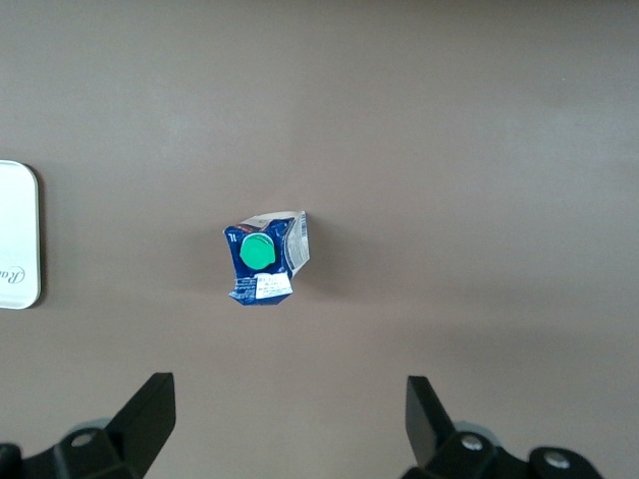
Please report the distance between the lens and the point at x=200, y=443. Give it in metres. 0.608 metres
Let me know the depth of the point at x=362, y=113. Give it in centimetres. 53.4 centimetres
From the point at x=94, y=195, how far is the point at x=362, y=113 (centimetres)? 40.1 centimetres
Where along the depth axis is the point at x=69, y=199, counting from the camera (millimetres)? 573 millimetres
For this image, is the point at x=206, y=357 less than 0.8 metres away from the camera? yes
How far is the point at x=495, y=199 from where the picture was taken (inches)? 21.2 inches
